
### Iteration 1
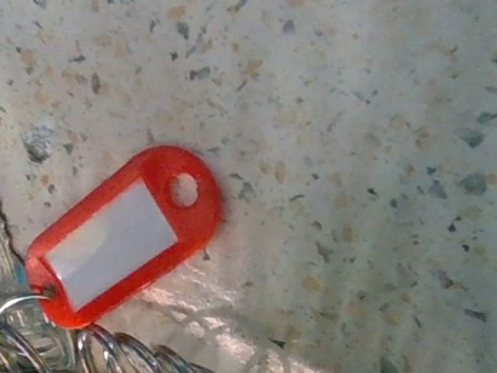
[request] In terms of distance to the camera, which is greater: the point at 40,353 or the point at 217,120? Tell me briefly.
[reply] I think the point at 40,353.
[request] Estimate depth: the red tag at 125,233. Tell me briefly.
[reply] Somewhere near 11.1 centimetres.

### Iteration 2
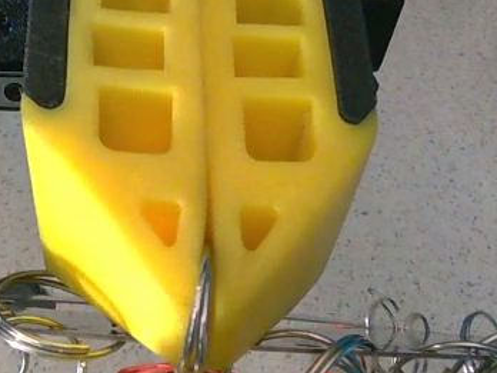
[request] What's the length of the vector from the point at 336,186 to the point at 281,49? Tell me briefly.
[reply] Roughly 2.4 centimetres.
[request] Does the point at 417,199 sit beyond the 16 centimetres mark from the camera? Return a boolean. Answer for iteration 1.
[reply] false
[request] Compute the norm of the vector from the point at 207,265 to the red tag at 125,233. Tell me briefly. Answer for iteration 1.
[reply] They're about 1.8 centimetres apart.

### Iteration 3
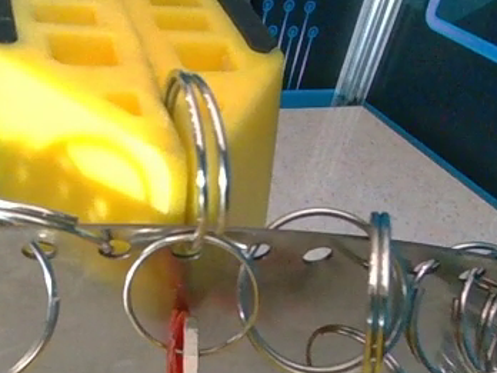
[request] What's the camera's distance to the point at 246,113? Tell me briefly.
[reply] 8.4 centimetres or so.

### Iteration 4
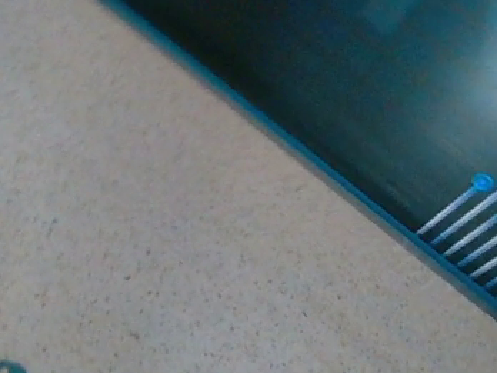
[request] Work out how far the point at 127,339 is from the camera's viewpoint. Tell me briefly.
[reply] Somewhere near 39.2 centimetres.
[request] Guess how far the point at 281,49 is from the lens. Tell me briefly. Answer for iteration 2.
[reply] 8.7 centimetres or so.
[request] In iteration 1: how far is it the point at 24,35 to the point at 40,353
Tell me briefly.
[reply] It comes to 7.2 centimetres.
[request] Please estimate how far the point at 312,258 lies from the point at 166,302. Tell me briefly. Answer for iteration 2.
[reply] ~2.4 centimetres
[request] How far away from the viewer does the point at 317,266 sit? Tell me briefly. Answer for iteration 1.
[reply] It's roughly 10.0 centimetres from the lens.
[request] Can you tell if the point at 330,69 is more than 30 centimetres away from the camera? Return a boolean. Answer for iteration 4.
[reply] true
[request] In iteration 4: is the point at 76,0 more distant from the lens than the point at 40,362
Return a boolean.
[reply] true
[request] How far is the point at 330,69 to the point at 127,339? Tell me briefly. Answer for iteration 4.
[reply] 35.0 centimetres or so.
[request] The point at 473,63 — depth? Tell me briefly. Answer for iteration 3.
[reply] About 80.3 centimetres.
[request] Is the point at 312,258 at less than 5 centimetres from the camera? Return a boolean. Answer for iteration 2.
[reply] false
